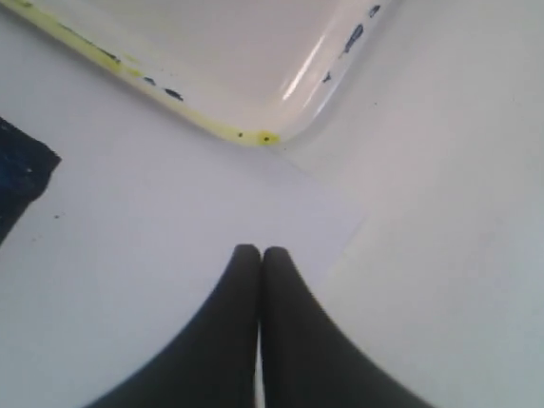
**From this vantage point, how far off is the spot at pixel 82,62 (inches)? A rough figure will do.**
approx. 8 inches

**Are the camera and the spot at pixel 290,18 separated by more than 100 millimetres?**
yes

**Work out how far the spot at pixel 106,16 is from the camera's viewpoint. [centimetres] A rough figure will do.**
approx. 20 centimetres

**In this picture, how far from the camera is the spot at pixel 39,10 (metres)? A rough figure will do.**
approx. 0.19 metres

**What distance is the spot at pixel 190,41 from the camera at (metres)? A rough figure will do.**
approx. 0.20 metres

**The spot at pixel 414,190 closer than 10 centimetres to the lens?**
no

